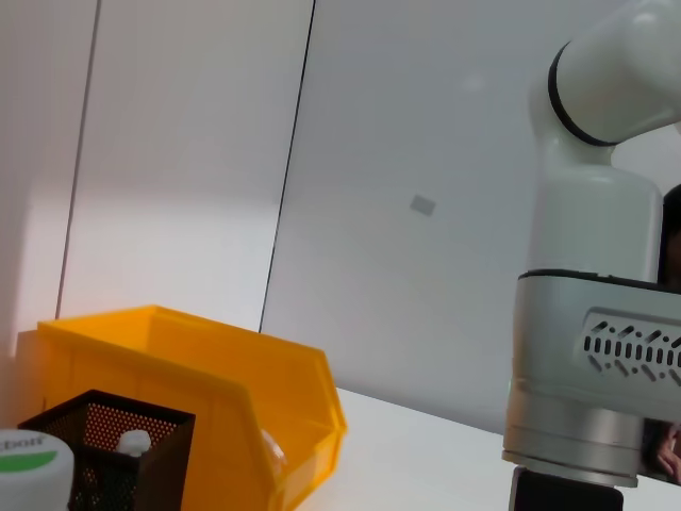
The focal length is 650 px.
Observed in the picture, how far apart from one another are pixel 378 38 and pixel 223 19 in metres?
0.25

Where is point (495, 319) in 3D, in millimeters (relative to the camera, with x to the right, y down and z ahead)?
(205, 78, 824)

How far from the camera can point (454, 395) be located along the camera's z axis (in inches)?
33.31

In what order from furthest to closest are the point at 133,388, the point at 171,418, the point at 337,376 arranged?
the point at 337,376 > the point at 133,388 > the point at 171,418

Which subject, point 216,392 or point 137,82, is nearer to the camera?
point 216,392

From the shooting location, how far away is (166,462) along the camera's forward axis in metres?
0.36

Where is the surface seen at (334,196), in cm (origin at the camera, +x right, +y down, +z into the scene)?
(0.2, -8.4, 87.3)

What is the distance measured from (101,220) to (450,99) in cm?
46.8

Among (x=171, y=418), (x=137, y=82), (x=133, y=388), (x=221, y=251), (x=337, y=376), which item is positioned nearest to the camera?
(x=171, y=418)

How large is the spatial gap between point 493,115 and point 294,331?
0.39 meters

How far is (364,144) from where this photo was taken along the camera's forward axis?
0.86m

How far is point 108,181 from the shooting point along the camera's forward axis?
0.55 m

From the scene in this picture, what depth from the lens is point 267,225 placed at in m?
0.87

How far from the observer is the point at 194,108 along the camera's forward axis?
2.125 ft

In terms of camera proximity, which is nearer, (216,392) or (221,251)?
(216,392)

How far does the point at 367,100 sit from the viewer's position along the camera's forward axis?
2.797 ft

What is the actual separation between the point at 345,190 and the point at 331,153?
0.05m

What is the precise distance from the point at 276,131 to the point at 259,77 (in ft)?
0.29

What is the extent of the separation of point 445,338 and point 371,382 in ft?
0.39

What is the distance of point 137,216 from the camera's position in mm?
600

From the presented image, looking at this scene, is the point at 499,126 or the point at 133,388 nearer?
the point at 133,388

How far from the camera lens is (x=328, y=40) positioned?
33.96 inches

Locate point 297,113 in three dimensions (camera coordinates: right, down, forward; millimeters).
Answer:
(-49, -197, 879)
